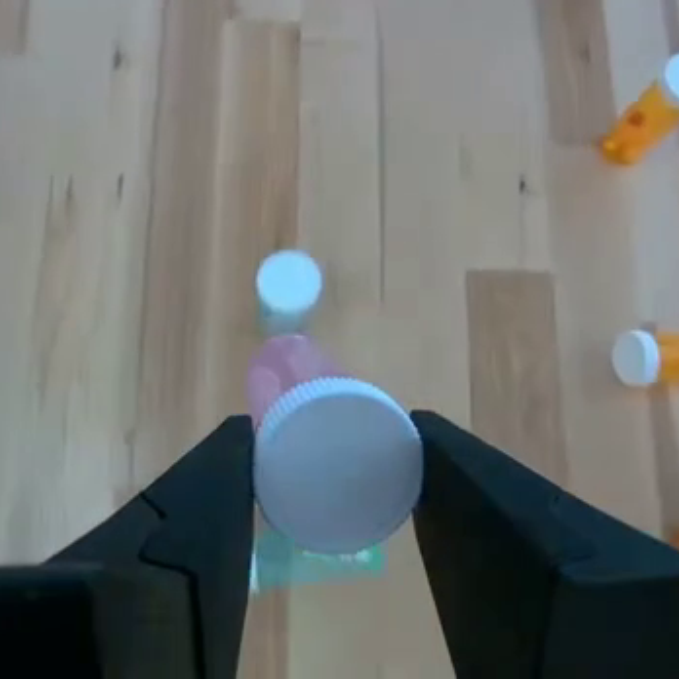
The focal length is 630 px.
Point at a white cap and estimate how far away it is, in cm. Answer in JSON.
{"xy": [338, 447], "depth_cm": 9.3}
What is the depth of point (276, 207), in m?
0.33
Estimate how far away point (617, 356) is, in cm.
31.6
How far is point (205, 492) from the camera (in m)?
0.07
